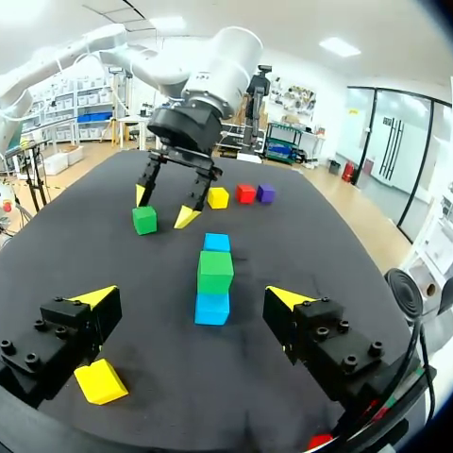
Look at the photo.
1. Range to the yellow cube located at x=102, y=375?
100 mm.
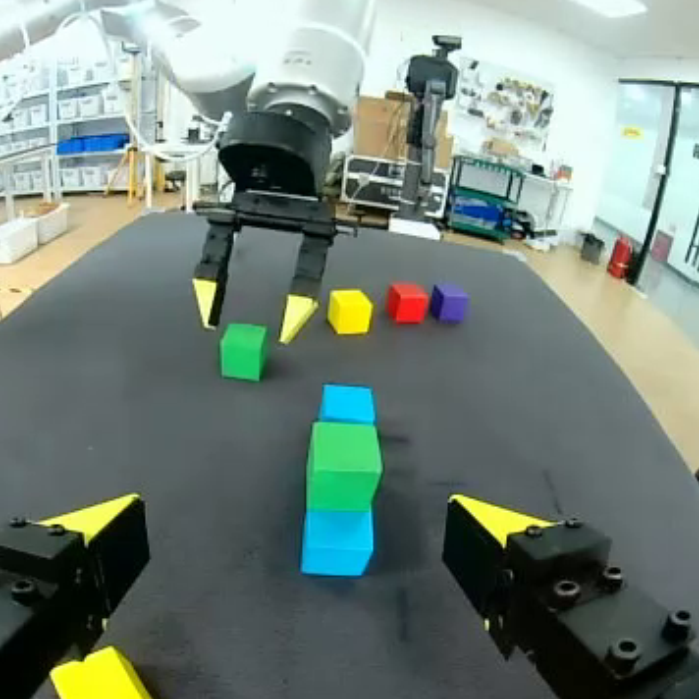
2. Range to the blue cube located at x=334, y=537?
173 mm.
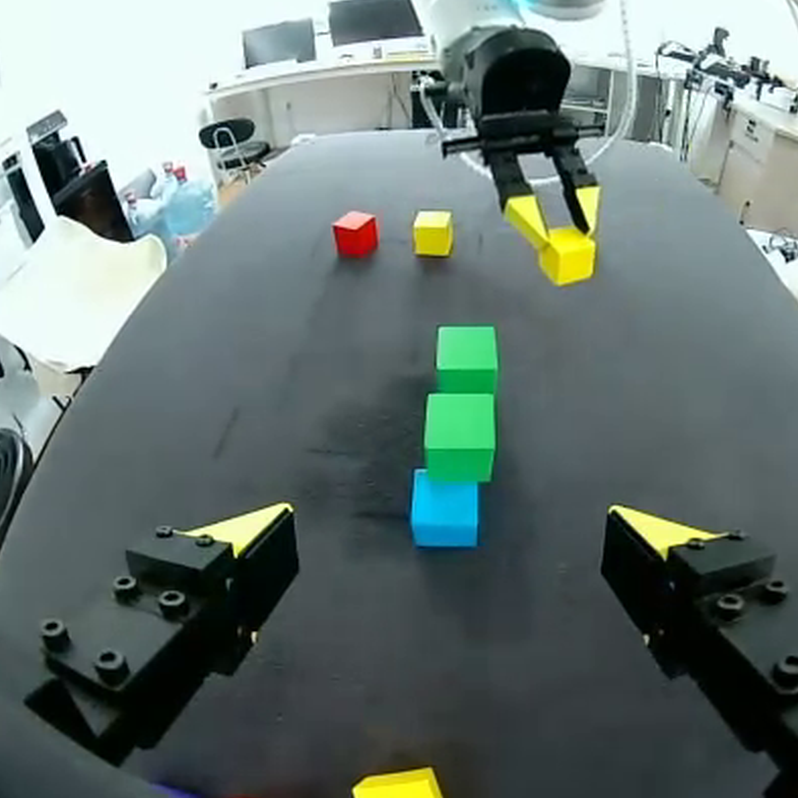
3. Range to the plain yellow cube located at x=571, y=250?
283 mm.
